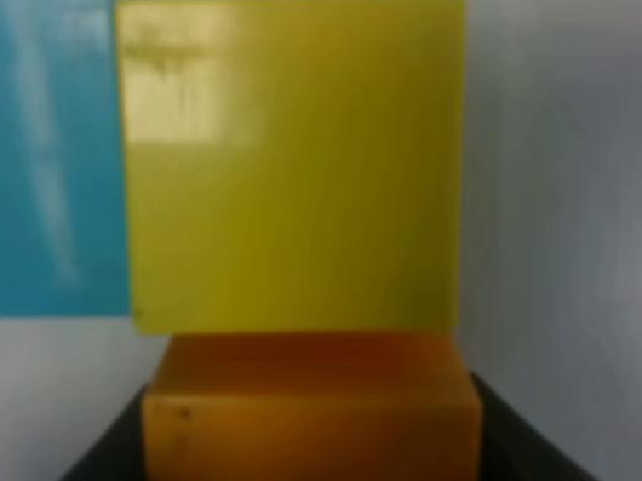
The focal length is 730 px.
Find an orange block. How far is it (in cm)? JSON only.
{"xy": [311, 440], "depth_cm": 9.4}
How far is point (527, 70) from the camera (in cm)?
12.2
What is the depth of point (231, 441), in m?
0.10
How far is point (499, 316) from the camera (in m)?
0.13
